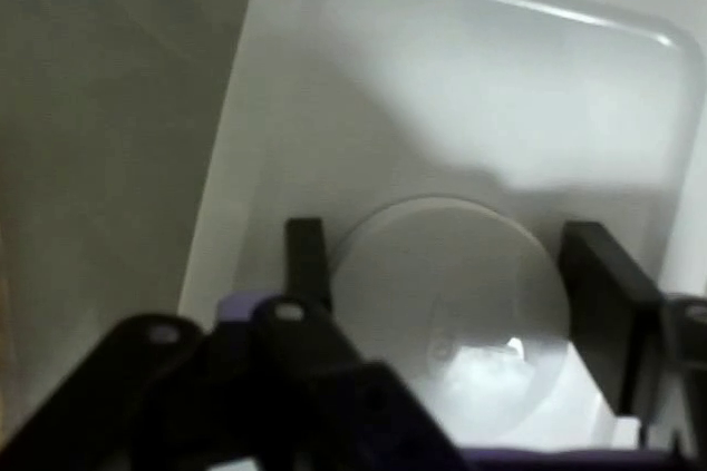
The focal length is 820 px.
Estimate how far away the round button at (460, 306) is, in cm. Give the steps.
True span ≈ 5.3 cm
Edges: (369, 218), (551, 393)
Span in the image = √((551 - 369)² + (393 - 218)²) = 252 px
Distance from the camera = focal length · true span / span in the image = 820 · 5.3 / 252 = 17.2 cm
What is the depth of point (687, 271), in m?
0.178
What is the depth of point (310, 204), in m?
0.176
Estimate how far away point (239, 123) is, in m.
0.172
